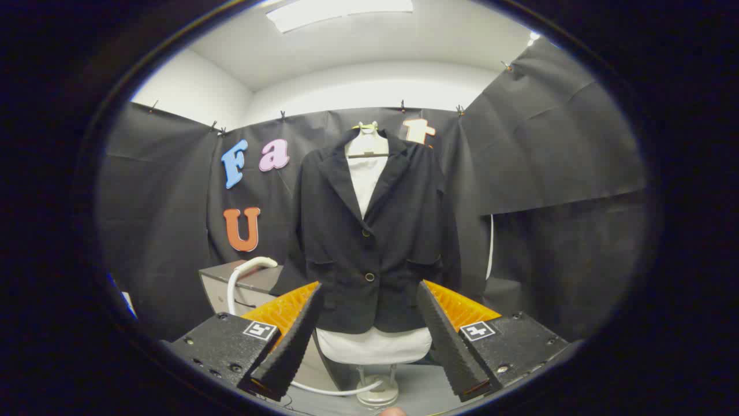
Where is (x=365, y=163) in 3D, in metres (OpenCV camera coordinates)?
(-0.027, -0.155, 0.519)

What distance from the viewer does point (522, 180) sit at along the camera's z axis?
571 mm

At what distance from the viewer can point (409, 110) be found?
1.03 meters

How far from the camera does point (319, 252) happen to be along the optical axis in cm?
45.4

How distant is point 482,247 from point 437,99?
1.16 m

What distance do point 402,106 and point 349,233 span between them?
1.05 m

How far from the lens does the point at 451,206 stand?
1.643 feet

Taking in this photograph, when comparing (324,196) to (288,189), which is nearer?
(324,196)

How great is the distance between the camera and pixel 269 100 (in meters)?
1.17

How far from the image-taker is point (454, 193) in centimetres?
102.2

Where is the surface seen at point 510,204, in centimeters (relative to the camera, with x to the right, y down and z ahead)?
(59.5, -2.7, 65.2)

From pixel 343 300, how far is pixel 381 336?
6.99 inches

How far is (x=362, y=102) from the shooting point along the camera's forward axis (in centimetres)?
107.7

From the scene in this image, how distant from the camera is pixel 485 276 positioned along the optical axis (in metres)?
0.83

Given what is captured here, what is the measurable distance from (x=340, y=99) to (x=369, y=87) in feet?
0.82

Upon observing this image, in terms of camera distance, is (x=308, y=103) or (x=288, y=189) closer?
(x=288, y=189)

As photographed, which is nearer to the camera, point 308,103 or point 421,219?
point 421,219

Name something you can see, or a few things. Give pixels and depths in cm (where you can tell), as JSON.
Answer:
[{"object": "ceiling light panel", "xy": [341, 10]}, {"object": "white hose", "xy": [231, 285], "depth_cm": 43.4}, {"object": "hanger", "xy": [372, 154]}, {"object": "white dress form", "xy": [374, 345], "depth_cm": 39.2}]
